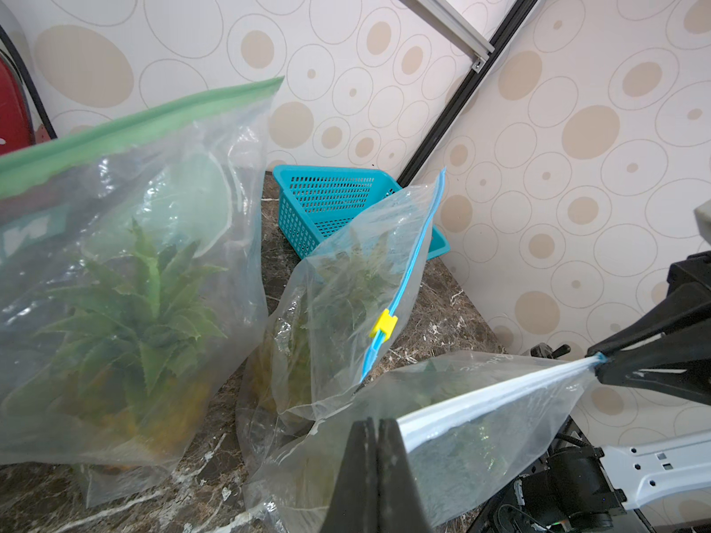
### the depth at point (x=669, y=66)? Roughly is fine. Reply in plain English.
The distance from the camera to point (x=669, y=66) is 52 centimetres.

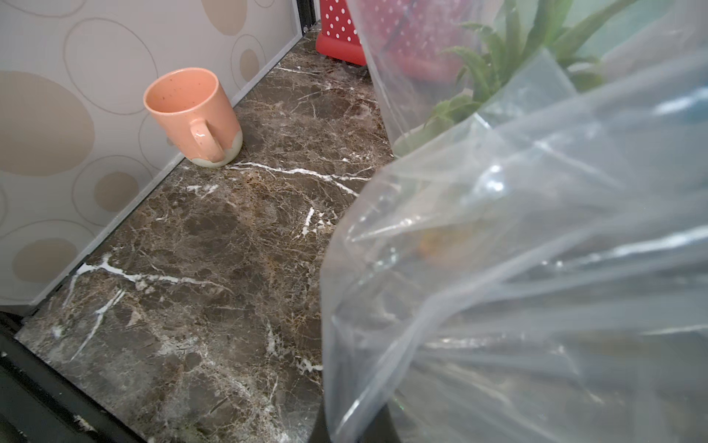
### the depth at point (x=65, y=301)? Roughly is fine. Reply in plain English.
The distance from the camera to point (x=65, y=301) is 28 centimetres.

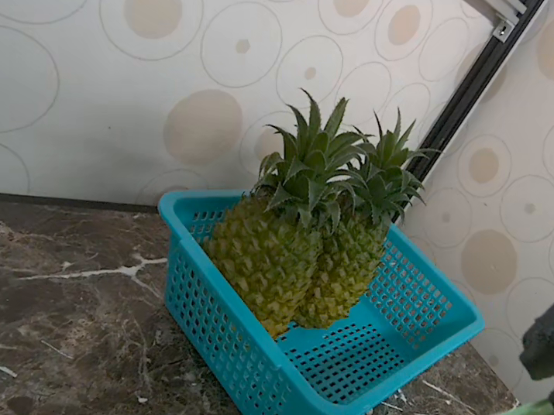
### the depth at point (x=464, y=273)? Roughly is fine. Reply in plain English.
The distance from the camera to point (x=464, y=273) is 88 centimetres.

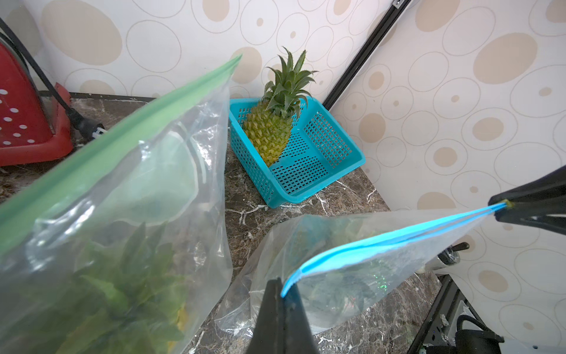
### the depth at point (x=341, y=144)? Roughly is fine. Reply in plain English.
The distance from the camera to point (x=341, y=144) is 62 centimetres.

